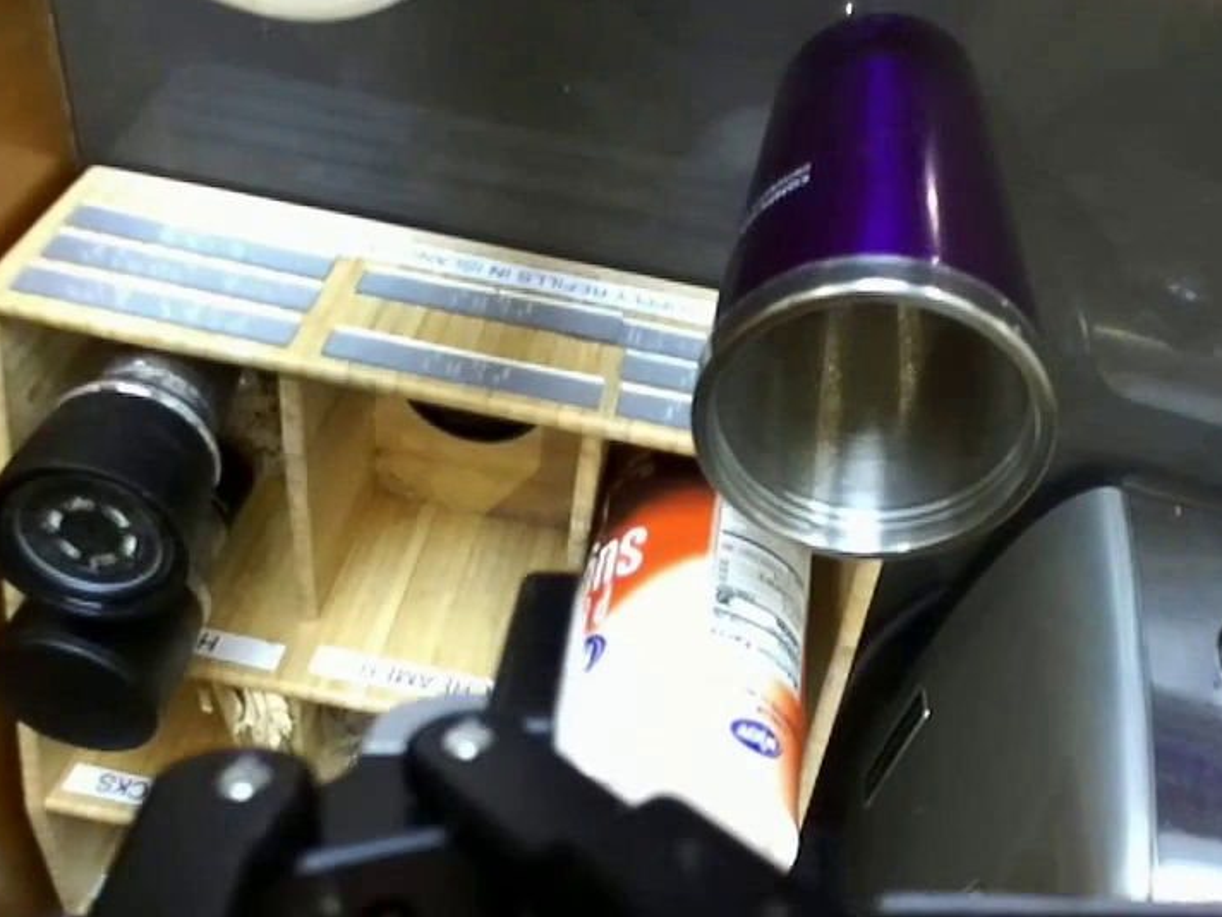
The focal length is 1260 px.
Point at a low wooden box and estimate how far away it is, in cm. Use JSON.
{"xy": [433, 581], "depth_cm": 50.3}
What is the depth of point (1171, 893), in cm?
36.0
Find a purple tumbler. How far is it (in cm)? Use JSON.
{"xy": [883, 150], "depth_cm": 32.0}
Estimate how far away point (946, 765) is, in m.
0.477
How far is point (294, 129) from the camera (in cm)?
44.3
